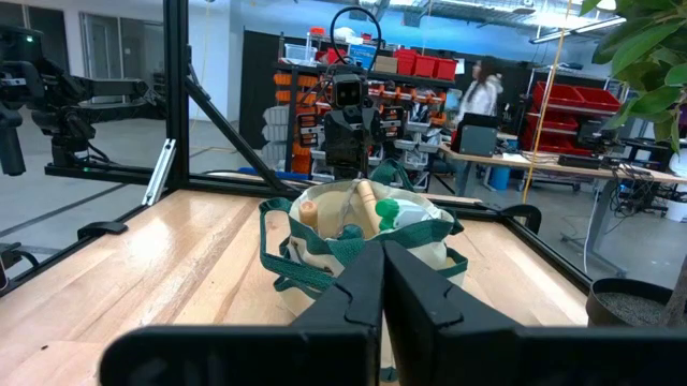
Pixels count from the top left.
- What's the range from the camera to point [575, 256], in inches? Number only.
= 102.8
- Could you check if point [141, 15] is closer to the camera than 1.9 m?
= No.
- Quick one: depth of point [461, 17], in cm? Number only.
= 440.3
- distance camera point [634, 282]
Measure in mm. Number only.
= 352
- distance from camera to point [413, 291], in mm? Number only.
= 72
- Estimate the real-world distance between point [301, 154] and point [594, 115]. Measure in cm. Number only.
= 313.0
